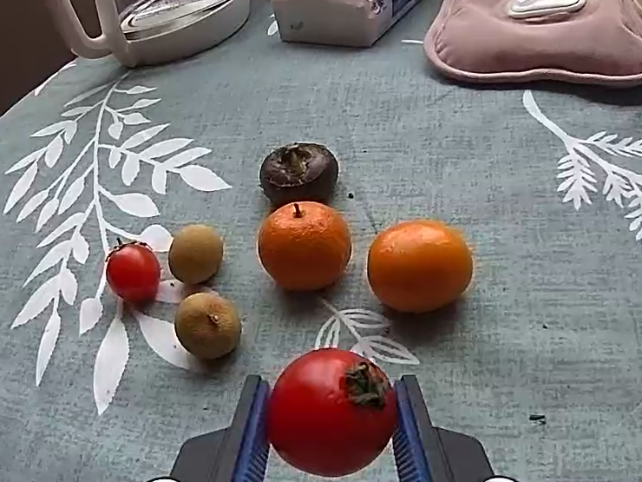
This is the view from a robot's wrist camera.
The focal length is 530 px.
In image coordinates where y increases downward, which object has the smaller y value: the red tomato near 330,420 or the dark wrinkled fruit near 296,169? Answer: The dark wrinkled fruit.
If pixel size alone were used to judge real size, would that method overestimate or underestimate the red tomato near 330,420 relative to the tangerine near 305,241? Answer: Overestimate.
